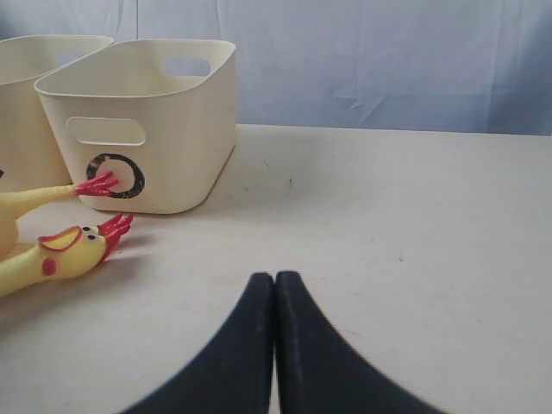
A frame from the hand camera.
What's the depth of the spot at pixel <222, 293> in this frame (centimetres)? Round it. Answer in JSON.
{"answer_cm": 37}
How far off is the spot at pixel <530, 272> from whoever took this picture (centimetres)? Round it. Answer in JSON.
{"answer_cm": 38}
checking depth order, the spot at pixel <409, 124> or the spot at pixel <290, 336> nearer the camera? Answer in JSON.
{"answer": "spot at pixel <290, 336>"}
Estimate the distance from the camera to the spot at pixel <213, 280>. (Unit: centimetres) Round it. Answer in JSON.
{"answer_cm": 39}
